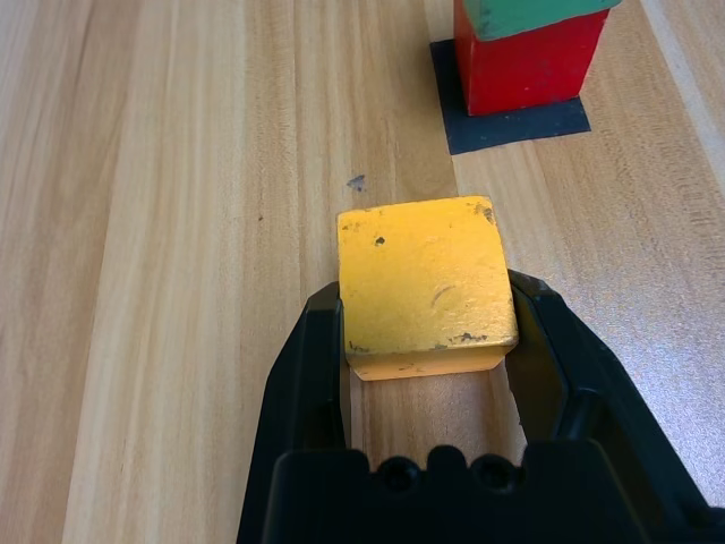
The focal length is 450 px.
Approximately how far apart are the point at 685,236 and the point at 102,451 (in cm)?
19.8

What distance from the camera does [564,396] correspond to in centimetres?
7.8

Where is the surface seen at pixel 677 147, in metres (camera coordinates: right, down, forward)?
(0.105, -0.042, 0.148)

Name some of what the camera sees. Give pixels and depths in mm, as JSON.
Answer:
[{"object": "flat black square marker", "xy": [515, 119], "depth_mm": 163}]

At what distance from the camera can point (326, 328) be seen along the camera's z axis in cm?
9.7

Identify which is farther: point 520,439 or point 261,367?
point 261,367

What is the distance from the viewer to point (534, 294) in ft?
0.327

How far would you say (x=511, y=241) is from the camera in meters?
0.147

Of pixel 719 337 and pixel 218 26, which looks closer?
pixel 719 337

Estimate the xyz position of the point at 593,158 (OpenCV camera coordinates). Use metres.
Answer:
(0.079, -0.040, 0.152)

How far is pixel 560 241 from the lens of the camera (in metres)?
0.144

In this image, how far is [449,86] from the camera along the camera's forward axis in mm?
174

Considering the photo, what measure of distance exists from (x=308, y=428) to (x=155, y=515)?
92 millimetres

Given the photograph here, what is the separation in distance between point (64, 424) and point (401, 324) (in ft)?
0.415

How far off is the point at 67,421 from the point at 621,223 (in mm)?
195

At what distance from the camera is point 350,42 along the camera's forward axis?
191 millimetres

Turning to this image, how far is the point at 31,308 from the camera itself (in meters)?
0.170

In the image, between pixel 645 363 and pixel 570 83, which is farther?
pixel 570 83
